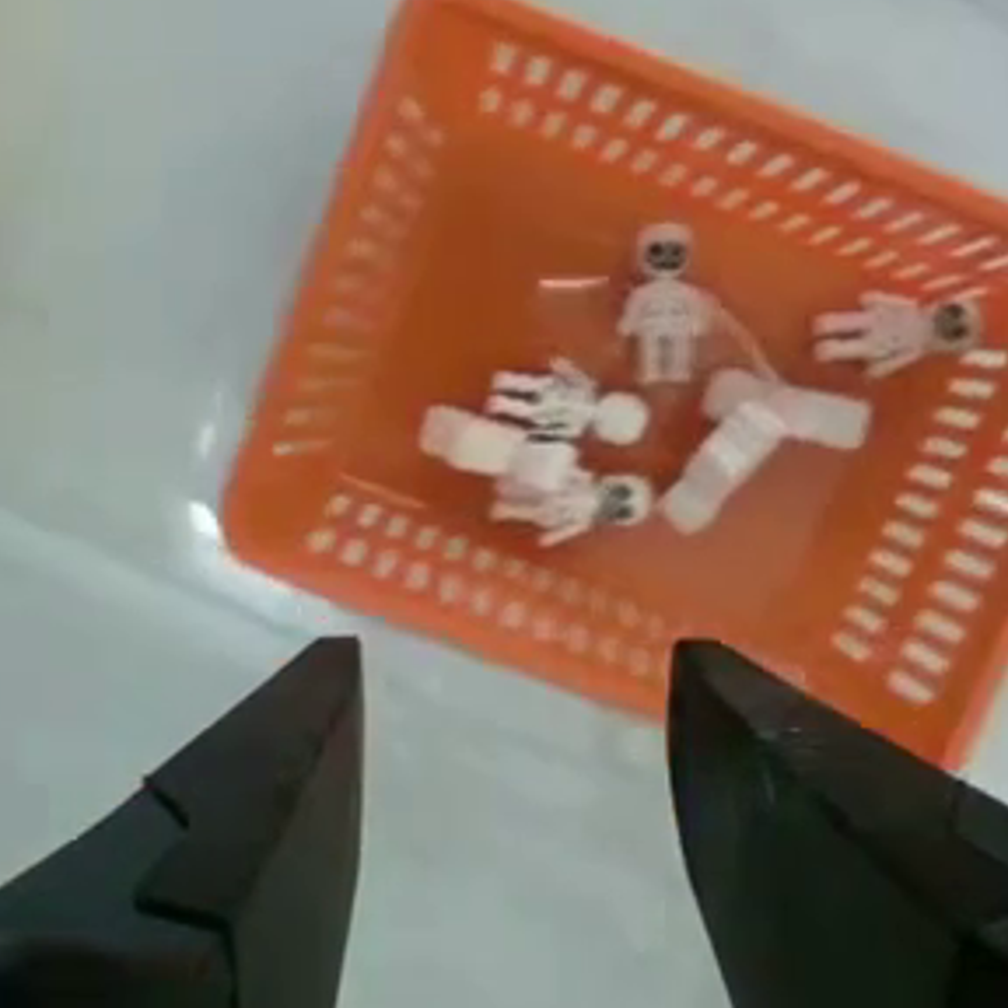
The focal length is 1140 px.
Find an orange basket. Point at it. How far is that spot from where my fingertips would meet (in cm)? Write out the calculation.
Where the fingertips would meet: at (548, 704), depth ≈ 10.9 cm
Orange basket: at (547, 138), depth ≈ 24.8 cm
Ahead = object depth - fingertip depth = 24.8 - 10.9 = 13.9 cm
Right of the fingertips ≈ 1.3 cm
Down from the fingertips ≈ -10.0 cm
Total distance = √(ahead² + right² + down²) = √(13.9² + 1.3² + (-10.0)²) = 17.2 cm
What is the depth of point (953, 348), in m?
0.249
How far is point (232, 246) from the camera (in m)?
0.262
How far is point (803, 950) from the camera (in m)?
0.079
